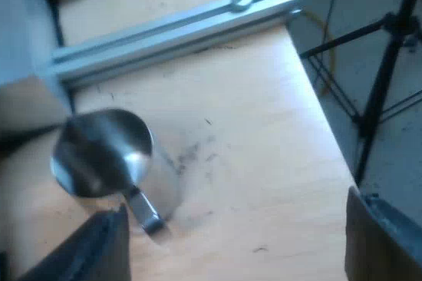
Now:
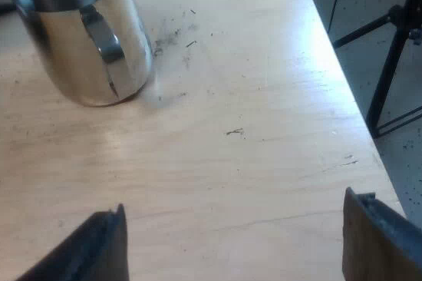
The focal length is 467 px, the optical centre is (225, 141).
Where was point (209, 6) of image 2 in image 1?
[222, 114]
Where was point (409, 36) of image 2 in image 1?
[403, 45]
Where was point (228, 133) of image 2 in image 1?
[254, 251]
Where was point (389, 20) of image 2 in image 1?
[383, 27]
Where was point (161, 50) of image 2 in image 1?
[184, 167]
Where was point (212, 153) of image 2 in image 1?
[243, 274]
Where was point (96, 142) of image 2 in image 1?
[140, 270]
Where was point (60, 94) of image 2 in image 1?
hidden
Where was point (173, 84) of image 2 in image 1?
[200, 202]
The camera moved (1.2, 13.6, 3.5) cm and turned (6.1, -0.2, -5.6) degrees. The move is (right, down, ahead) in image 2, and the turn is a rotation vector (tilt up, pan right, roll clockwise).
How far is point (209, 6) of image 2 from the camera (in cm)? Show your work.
In image 1: (222, 114)
Lens distortion: small
Corrected for the turn = (222, 114) rotated by (-6.1, 0.2, 5.6) degrees = (224, 164)
Parallax in y = 164 - 6 = 158 px
Pixels from centre = 164 - 141 = 23 px
Depth = (focal length * move down - pixels from centre * move ahead) / parallax = (467 * 13.6 - 23 * 3.5) / 158 = (6351.2 - 80.5) / 158 = 6270.7 / 158 = 39.7 cm
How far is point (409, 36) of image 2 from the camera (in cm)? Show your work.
In image 1: (403, 45)
Lens distortion: small
Corrected for the turn = (403, 45) rotated by (-6.1, 0.2, 5.6) degrees = (408, 113)
Parallax in y = 113 - 36 = 77 px
Pixels from centre = 113 - 141 = -28 px
Depth = (focal length * move down - pixels from centre * move ahead) / parallax = (467 * 13.6 - (-28) * 3.5) / 77 = (6351.2 - (-98)) / 77 = 6449.2 / 77 = 83.8 cm
